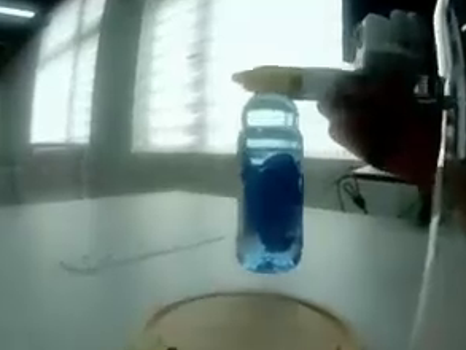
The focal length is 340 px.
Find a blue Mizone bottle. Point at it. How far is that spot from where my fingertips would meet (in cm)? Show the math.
Where the fingertips would meet: pixel (252, 340), depth ≈ 12.4 cm
Blue Mizone bottle: pixel (269, 239), depth ≈ 32.8 cm
Ahead = object depth − fingertip depth = 32.8 − 12.4 = 20.4 cm
Right of the fingertips ≈ 1.3 cm
Down from the fingertips ≈ -2.3 cm
Straight-line distance = √(ahead² + right² + down²) = √(20.4² + 1.3² + (-2.3)²) = 20.6 cm
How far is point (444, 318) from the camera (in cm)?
28.3
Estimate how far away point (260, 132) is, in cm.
31.8
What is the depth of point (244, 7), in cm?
159.5
